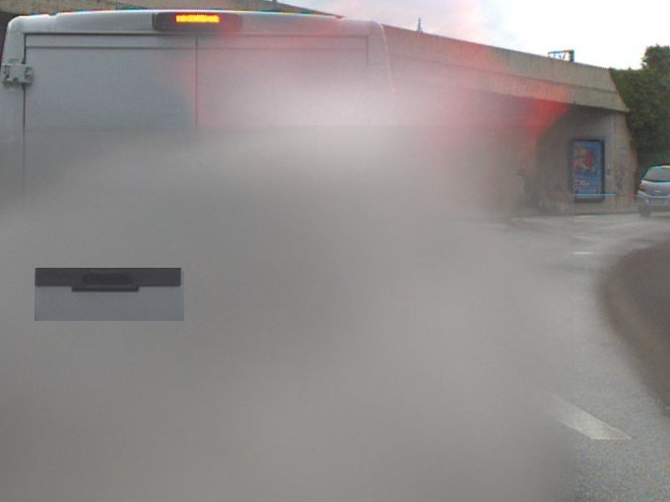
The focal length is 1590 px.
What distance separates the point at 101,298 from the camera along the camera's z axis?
768 centimetres

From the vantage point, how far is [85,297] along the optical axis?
763cm

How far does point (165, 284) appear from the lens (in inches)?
303

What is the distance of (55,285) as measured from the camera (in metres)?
7.63

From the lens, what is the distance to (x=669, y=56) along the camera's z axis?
76.8 metres

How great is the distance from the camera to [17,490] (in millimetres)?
7454

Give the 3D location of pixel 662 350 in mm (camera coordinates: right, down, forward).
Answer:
(2506, 721, 12472)

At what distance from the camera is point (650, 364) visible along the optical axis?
12.3m

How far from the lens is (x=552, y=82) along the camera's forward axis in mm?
68166

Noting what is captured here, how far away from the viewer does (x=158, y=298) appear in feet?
25.2

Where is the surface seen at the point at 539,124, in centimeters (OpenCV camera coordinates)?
(925, -551, 7279)

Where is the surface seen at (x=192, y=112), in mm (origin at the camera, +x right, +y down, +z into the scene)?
(-688, -637, 7658)
